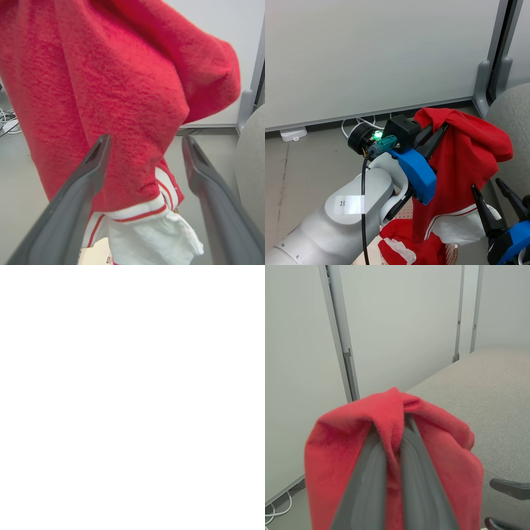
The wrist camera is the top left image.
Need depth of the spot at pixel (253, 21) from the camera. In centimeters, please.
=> 52.2 cm
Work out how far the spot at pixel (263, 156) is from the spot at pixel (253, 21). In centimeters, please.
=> 45.8 cm
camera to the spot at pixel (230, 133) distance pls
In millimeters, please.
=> 826 mm
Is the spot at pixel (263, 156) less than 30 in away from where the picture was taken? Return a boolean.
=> true
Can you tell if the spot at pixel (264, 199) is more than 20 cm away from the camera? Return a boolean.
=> true
